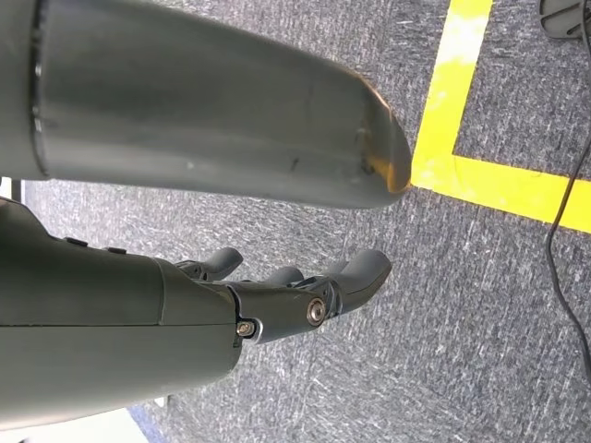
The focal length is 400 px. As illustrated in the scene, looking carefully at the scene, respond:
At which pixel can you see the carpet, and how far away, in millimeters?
[488, 305], 593 millimeters

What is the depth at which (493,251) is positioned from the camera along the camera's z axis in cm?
58.6

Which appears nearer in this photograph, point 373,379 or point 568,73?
point 568,73

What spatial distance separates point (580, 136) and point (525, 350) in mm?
293

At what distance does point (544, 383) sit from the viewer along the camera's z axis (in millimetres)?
548

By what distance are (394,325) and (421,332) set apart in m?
0.049

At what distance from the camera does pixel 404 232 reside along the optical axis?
67.7 centimetres

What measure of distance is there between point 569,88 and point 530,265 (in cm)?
23.3

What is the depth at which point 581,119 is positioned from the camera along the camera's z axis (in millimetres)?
508

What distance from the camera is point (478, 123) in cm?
58.9

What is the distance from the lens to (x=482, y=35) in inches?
22.87

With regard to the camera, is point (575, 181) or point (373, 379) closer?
point (575, 181)

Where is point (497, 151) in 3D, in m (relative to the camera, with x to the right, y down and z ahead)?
(0.285, -0.099, 0.574)

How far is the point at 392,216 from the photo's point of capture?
692mm

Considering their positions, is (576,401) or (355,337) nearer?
(576,401)

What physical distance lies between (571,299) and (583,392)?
0.120m

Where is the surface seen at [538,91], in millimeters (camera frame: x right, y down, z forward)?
(321, -171, 538)

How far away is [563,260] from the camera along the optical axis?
0.529m
